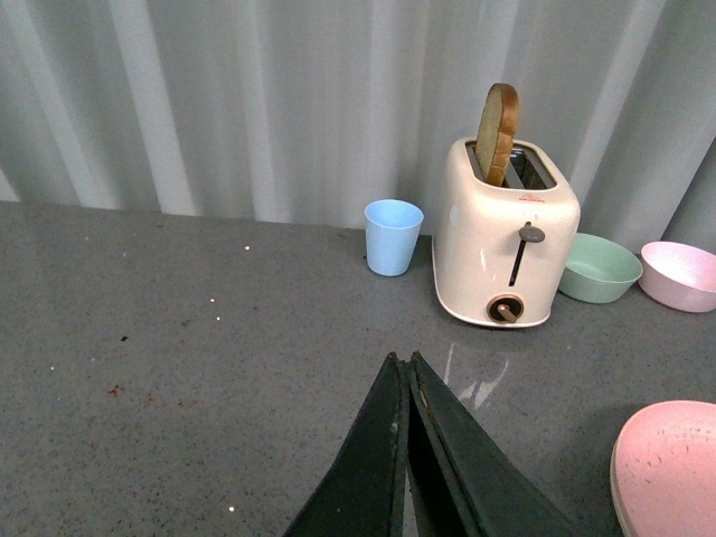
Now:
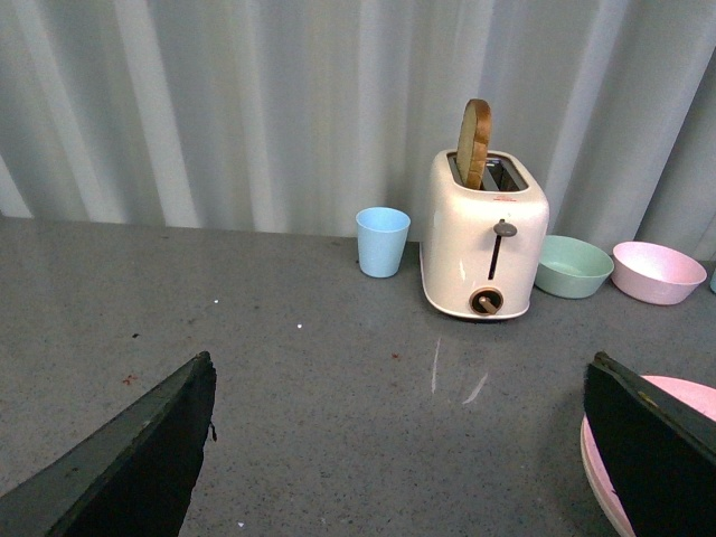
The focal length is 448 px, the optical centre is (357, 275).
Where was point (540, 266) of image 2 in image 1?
[565, 271]
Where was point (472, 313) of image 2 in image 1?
[489, 321]
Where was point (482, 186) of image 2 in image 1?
[505, 181]
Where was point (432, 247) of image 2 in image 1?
[448, 247]
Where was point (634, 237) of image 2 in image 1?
[663, 235]
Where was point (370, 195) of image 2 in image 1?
[380, 184]
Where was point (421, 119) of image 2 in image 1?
[437, 103]
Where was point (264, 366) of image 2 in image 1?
[263, 376]
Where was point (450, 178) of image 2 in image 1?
[469, 172]
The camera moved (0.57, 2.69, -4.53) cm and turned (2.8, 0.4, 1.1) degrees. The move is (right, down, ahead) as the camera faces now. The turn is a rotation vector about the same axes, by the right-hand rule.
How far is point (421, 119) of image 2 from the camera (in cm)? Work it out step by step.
Same point in image 1: (437, 103)
Lens distortion: small
Without the rotation = (437, 103) rotated by (-2.8, -0.4, -1.1) degrees = (429, 126)
Parallax in x = 429 - 421 = 8 px, too small to triangulate
Depth: about 66.4 cm
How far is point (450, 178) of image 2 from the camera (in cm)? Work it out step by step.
Same point in image 1: (469, 172)
Lens distortion: small
Without the rotation = (469, 172) rotated by (-2.8, -0.4, -1.1) degrees = (463, 193)
Parallax in y = 193 - 178 = 15 px
Pixels from centre = 193 - 275 = -82 px
Depth = (focal length * move down - pixels from centre * move ahead) / parallax = (448 * 2.69 - (-82) * (-4.53)) / 15 = (1205.12 - 371.46) / 15 = 833.66 / 15 = 55.6 cm
